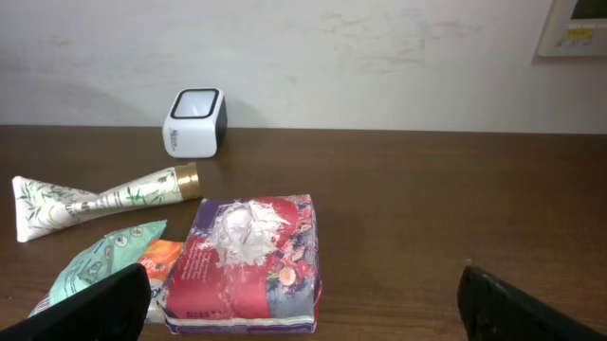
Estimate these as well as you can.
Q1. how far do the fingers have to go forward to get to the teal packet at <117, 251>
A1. Around 16.1 cm forward.

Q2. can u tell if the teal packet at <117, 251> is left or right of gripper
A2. My answer: left.

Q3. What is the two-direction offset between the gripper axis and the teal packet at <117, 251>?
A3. You'd move 17.8 cm left and 12.3 cm down.

